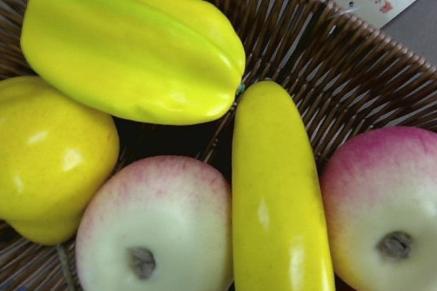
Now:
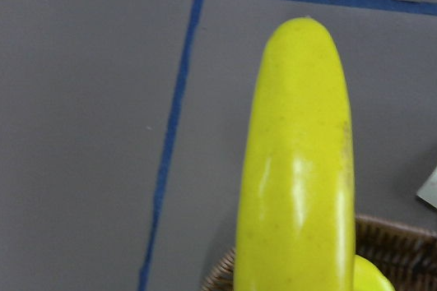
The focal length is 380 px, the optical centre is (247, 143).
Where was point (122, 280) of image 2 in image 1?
out of view
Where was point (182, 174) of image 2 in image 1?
out of view
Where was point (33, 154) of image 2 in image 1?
out of view
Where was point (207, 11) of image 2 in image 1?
out of view
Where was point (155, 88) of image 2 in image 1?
out of view
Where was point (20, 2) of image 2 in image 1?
out of view
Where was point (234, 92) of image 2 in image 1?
out of view
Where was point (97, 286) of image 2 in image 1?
out of view
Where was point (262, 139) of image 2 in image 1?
moved
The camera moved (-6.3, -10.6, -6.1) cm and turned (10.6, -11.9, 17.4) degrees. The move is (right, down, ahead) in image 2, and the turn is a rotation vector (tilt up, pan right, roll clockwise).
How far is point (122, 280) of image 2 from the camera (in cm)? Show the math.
In image 1: out of view, so can't triangulate
Depth by eye ≈ 33.8 cm
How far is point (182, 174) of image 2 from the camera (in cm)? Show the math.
In image 1: out of view, so can't triangulate
Depth by eye ≈ 33.2 cm
